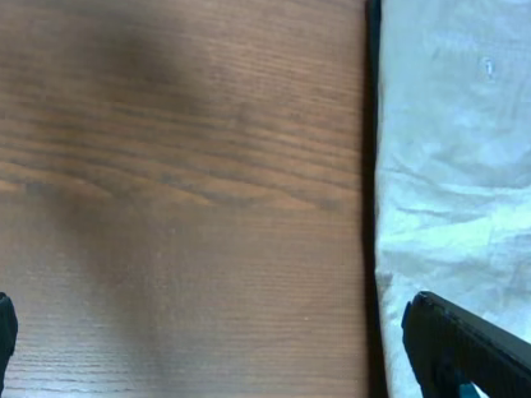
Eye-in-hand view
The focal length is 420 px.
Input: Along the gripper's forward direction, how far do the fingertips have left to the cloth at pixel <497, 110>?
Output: 0.302 meters
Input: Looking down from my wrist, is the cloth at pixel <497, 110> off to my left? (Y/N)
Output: N
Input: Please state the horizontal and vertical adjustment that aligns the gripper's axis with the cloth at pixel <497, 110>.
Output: 0.269 meters right, then 0.049 meters down
